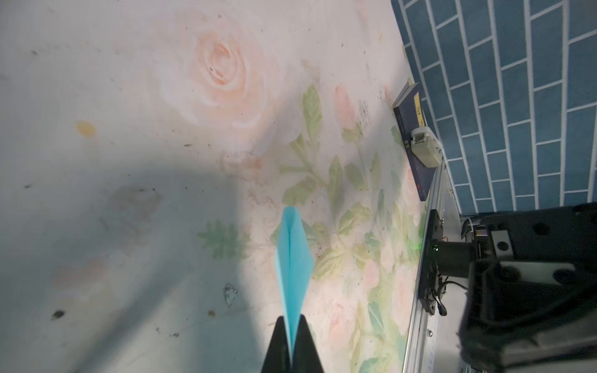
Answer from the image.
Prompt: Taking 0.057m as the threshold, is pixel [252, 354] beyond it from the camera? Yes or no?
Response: yes

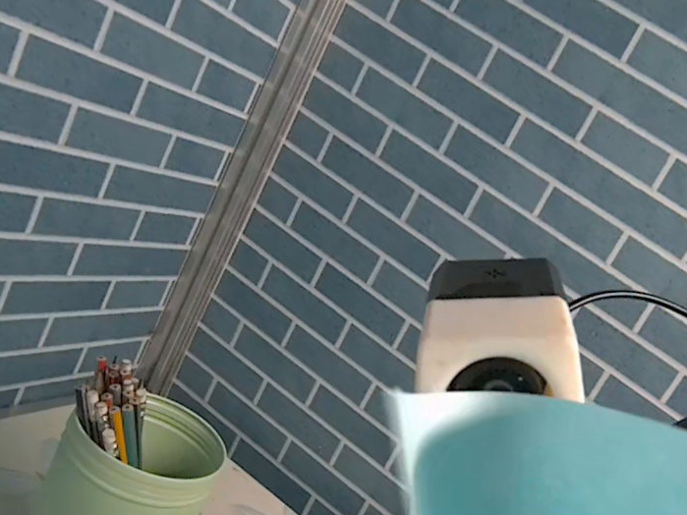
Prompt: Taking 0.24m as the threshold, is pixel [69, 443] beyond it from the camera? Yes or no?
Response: yes

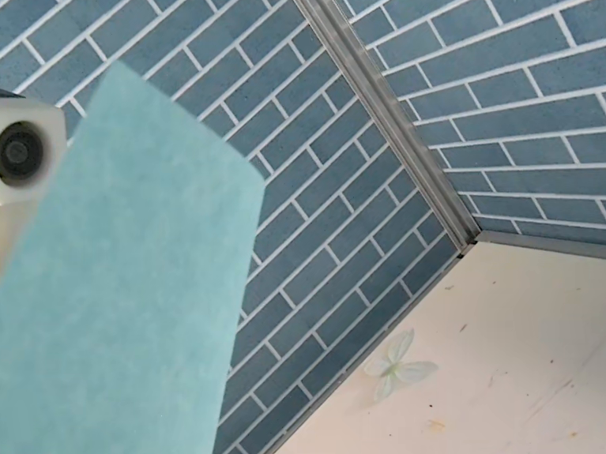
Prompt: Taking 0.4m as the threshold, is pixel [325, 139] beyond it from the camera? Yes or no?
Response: yes

